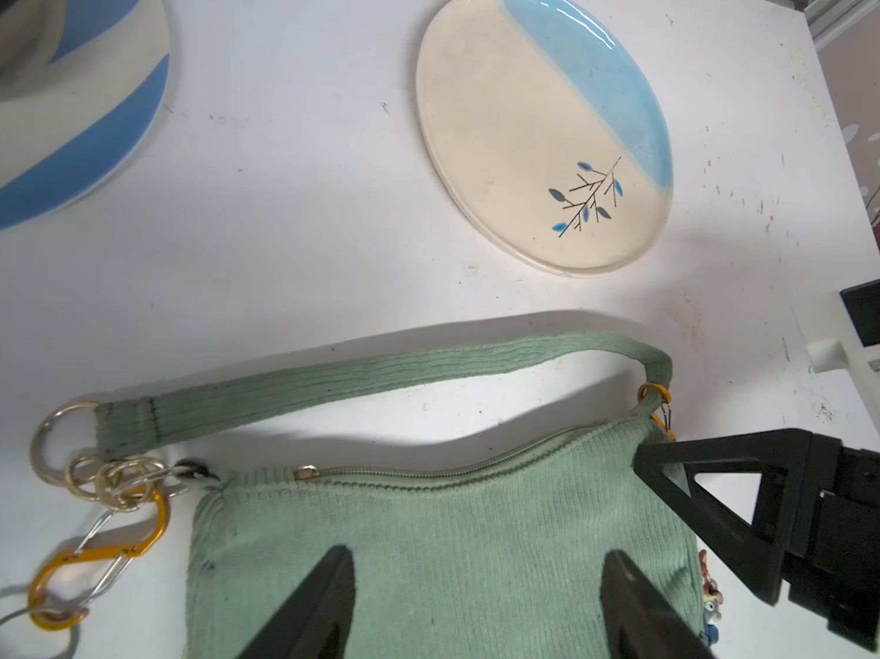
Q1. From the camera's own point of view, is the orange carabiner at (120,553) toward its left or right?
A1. left

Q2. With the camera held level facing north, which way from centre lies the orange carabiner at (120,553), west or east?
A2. west

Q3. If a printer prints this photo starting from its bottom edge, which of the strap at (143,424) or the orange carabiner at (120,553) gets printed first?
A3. the orange carabiner

